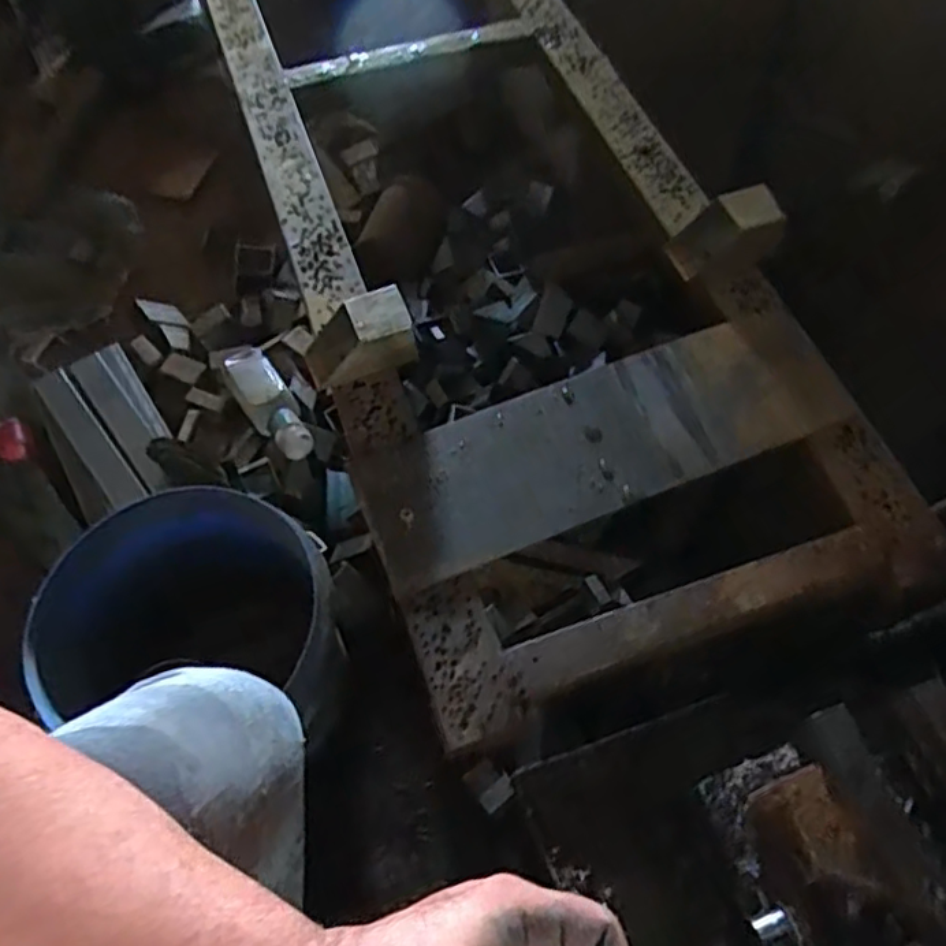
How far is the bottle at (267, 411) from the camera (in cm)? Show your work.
Opposite edges: (231, 351), (304, 459)
Actual size ≈ 17.0 cm
Apparent size = √((304 − 231)² + (459 − 351)²) = 130 px
Focal length ≈ 790 px
Depth = focal length × actual size ÷ apparent size = 790 × 17.0 ÷ 130 = 103.3 cm
